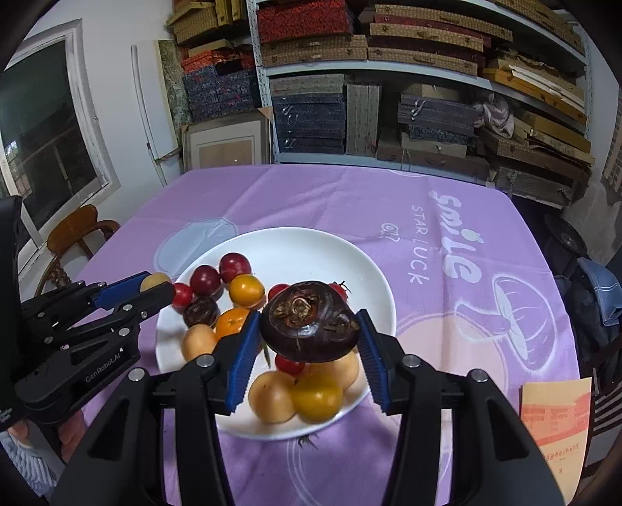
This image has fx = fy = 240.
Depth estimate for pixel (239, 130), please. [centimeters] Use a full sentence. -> In camera coordinates, pixel (239, 130) has a depth of 114.9 cm.
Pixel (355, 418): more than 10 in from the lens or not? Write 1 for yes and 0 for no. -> 0
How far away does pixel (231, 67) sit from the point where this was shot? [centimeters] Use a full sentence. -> The distance from the camera to pixel (231, 67) is 114.7 cm.
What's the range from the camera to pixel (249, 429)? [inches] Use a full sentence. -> Pixel (249, 429) lies at roughly 5.9 in from the camera.
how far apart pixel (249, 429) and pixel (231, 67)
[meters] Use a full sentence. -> Measured point to point, pixel (249, 429) and pixel (231, 67) are 1.758 m apart.
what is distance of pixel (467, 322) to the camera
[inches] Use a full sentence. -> The depth of pixel (467, 322) is 8.9 in.
